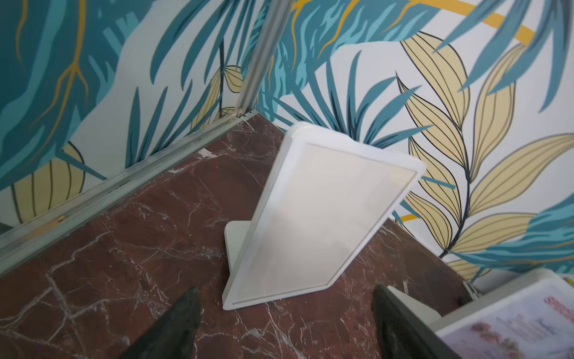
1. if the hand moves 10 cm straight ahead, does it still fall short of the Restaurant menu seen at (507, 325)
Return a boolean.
False
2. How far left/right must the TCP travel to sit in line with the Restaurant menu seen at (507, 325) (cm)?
25.2 cm to the right to line up with the Restaurant menu seen at (507, 325).
